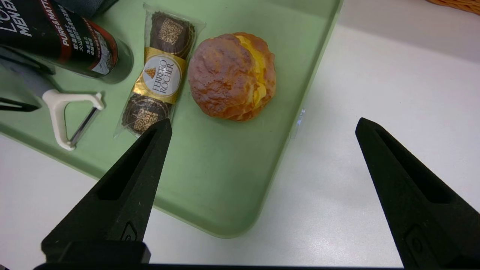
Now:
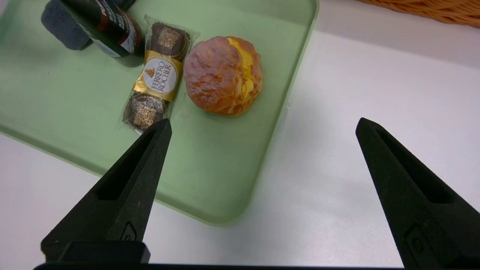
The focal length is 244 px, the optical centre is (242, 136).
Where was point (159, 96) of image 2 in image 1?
[161, 99]
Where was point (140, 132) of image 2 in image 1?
[140, 135]
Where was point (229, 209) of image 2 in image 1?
[236, 221]
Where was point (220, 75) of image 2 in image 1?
[229, 83]
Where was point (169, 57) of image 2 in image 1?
[172, 54]
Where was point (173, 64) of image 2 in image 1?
[176, 62]
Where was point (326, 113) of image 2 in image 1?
[345, 121]
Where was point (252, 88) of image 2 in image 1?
[264, 94]
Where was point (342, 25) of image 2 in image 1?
[370, 18]
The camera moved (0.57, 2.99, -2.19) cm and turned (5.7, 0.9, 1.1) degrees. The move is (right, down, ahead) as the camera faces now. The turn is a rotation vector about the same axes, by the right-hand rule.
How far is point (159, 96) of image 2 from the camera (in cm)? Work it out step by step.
In image 1: (161, 99)
Lens distortion: small
With the camera's turn undone = (161, 99) rotated by (-5.7, -0.9, -1.1) degrees = (157, 125)
Shift in y = 125 - 96 = 29 px
Pixels from centre = 125 - 136 = -11 px
Depth = (focal length * move down - pixels from centre * move ahead) / shift = (244 * 2.99 - (-11) * (-2.19)) / 29 = (729.56 - 24.09) / 29 = 705.47 / 29 = 24.3 cm
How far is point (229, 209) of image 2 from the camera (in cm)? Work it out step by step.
In image 1: (236, 221)
Lens distortion: small
With the camera's turn undone = (236, 221) rotated by (-5.7, -0.9, -1.1) degrees = (234, 249)
Shift in y = 249 - 209 = 40 px
Pixels from centre = 249 - 136 = 113 px
Depth = (focal length * move down - pixels from centre * move ahead) / shift = (244 * 2.99 - 113 * (-2.19)) / 40 = (729.56 - (-247.47)) / 40 = 977.03 / 40 = 24.4 cm
